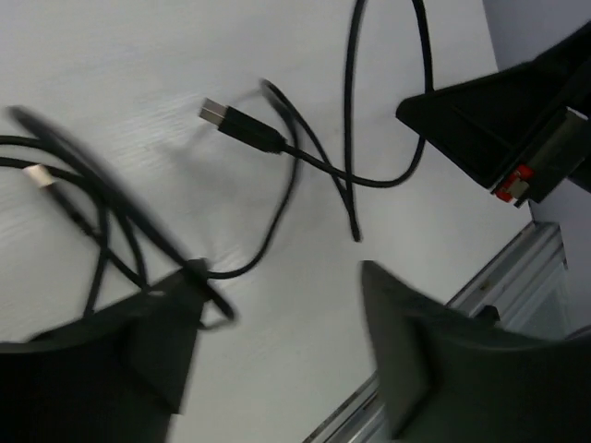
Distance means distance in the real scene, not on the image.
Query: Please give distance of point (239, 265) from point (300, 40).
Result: approx. 19.8 centimetres
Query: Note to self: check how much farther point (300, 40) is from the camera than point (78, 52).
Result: approx. 8.5 centimetres
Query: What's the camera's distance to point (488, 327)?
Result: approx. 7.9 centimetres
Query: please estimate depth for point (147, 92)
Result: approx. 24.5 centimetres
